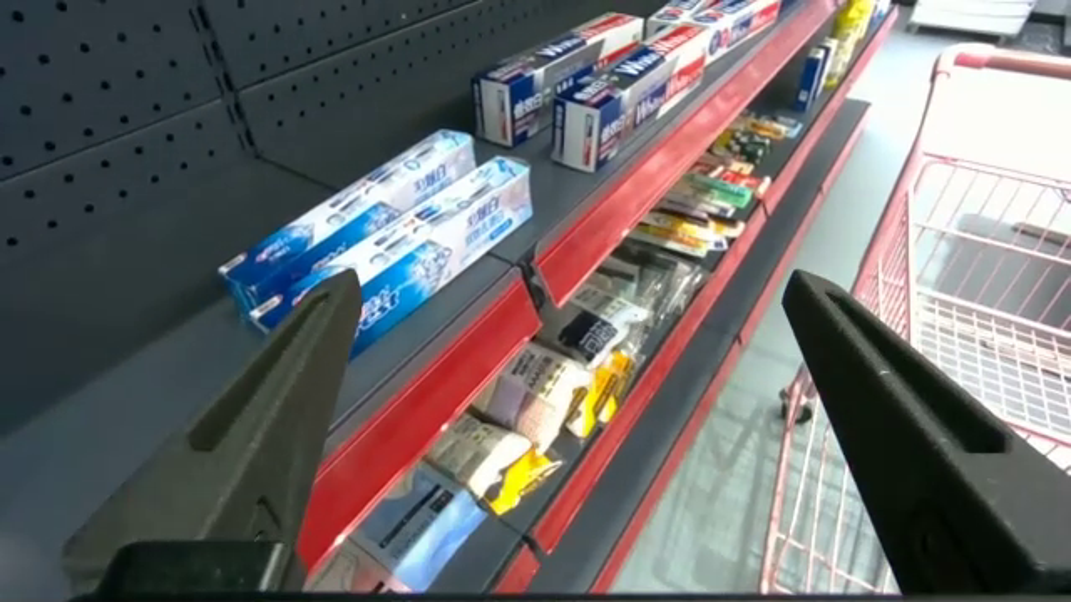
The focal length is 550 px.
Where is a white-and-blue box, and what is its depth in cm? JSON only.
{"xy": [407, 261], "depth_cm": 31.5}
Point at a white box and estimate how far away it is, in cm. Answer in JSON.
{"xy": [626, 97], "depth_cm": 44.2}
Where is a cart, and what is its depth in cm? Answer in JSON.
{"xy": [964, 268], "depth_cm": 188.2}
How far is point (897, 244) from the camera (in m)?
0.795
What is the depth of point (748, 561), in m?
1.145
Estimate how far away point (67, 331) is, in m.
0.351
